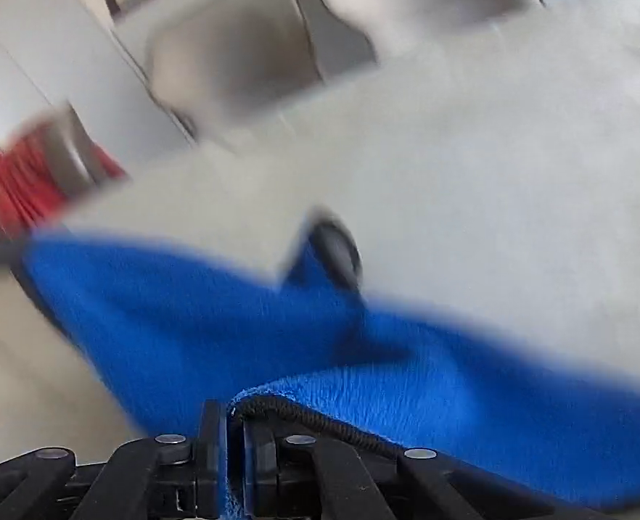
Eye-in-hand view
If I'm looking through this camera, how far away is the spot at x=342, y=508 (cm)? 7.1
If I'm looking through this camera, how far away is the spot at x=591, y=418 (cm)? 14.8
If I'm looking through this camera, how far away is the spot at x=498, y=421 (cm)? 16.0
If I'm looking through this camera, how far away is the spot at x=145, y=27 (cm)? 116.6
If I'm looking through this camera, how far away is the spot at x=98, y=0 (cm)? 113.6
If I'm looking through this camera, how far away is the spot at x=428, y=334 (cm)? 18.9
